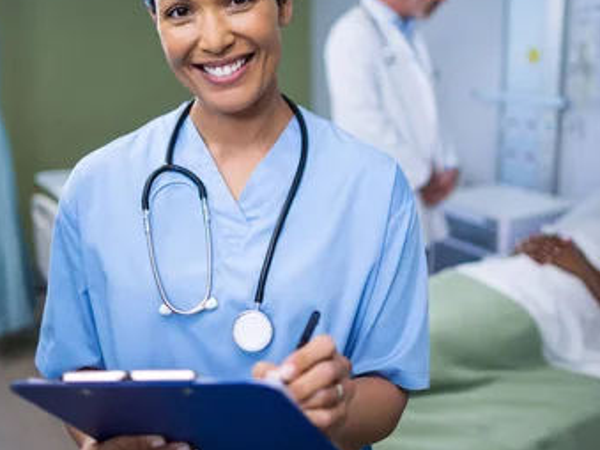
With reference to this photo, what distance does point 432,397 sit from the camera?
158 centimetres

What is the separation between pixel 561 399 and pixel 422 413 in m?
0.31

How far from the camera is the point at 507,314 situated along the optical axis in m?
1.75

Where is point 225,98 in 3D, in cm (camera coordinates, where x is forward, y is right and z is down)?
(80, -8, -14)

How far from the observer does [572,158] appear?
2872mm

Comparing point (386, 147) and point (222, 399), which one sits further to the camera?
point (386, 147)

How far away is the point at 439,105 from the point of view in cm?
349

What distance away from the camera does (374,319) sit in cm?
82

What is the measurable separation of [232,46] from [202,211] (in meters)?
0.20

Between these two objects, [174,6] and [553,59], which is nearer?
[174,6]

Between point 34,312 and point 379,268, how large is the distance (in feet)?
9.12

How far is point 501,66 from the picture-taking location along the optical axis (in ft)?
10.1

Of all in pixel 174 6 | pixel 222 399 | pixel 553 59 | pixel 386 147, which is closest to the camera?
pixel 222 399

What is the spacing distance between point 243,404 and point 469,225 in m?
2.43

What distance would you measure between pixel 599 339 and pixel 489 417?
1.87 ft

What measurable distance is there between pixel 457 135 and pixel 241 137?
270 centimetres

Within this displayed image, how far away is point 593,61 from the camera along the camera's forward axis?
2684mm

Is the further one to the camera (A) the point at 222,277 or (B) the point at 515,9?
(B) the point at 515,9

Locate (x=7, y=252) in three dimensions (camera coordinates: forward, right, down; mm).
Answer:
(2908, -1192, 110)

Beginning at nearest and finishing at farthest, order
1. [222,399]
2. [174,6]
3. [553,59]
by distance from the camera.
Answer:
[222,399], [174,6], [553,59]

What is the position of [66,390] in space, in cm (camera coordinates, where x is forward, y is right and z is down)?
(58, -19, 13)

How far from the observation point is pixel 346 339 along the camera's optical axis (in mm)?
825

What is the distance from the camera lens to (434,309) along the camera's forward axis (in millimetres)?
1735
